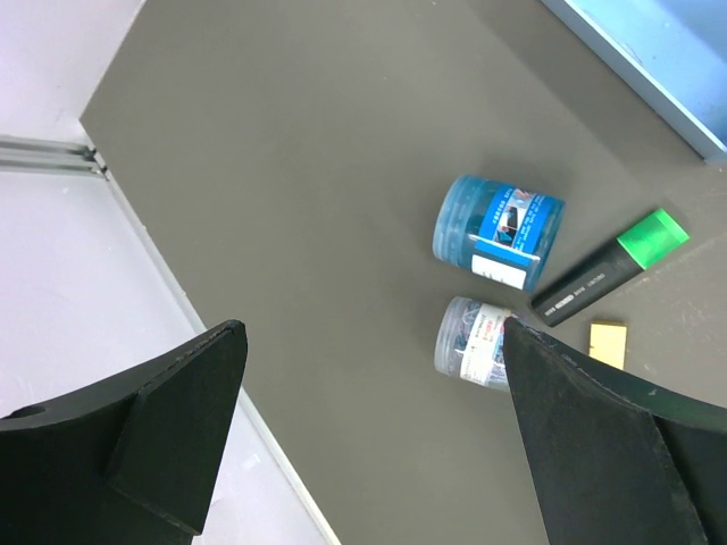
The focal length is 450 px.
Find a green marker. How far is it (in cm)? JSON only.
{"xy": [657, 235], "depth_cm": 28.1}
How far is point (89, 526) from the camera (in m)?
0.072
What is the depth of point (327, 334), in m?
0.426
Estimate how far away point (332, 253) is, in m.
0.410
